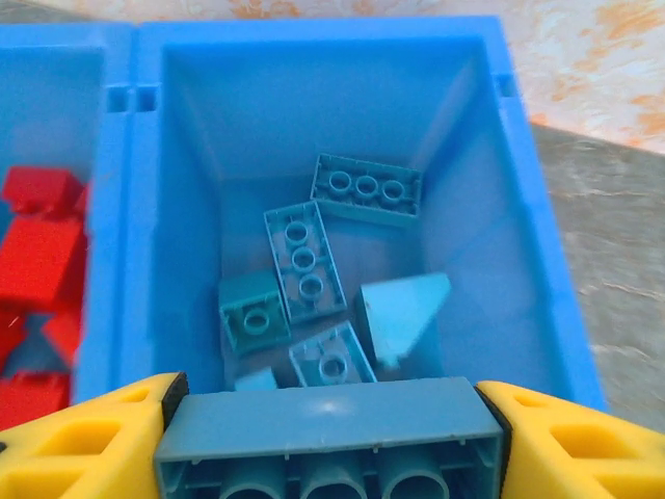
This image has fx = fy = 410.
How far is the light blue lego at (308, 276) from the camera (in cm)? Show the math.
Real size ≈ 6.5 cm
Edge pixels: (291, 206), (318, 316)
Size in the image = √((318 − 291)² + (316 − 206)²) = 113 px
Depth = focal length × real size ÷ size in the image = 410 × 6.5 ÷ 113 = 23.6 cm
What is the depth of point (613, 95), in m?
0.27
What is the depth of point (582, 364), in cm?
13.3
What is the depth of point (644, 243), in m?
0.27
